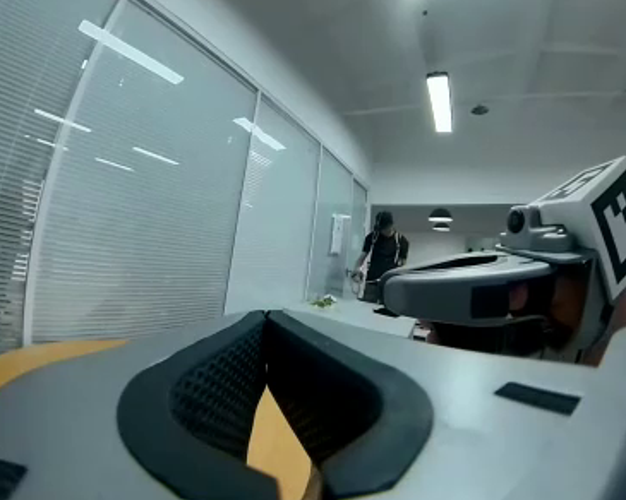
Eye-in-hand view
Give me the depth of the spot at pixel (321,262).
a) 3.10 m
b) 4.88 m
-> a) 3.10 m
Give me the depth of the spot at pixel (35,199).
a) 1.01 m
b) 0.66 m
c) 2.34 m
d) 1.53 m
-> b) 0.66 m
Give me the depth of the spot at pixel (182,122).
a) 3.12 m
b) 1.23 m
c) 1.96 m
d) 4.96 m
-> b) 1.23 m
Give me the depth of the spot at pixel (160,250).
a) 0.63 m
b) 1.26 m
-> b) 1.26 m
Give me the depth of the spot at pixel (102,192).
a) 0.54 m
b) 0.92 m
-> b) 0.92 m
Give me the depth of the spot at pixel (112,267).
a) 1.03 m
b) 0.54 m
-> a) 1.03 m
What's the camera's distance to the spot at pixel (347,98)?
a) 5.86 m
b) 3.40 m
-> b) 3.40 m
